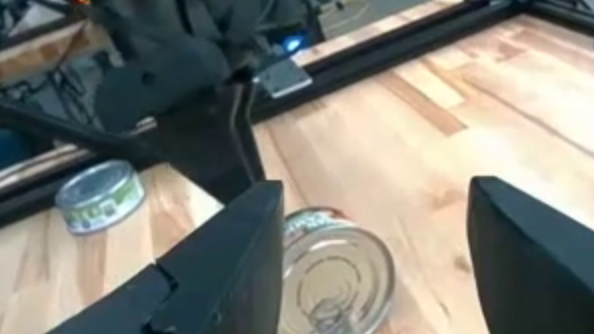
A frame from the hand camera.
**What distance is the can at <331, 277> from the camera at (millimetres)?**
394 mm, roughly.

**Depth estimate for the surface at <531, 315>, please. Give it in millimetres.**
83 mm, roughly.

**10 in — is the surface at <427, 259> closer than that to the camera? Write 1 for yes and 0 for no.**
0

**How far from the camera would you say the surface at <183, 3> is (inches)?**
Approximately 13.9 in.

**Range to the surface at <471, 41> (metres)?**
Its depth is about 0.767 m.

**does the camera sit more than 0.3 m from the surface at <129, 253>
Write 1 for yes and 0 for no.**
1

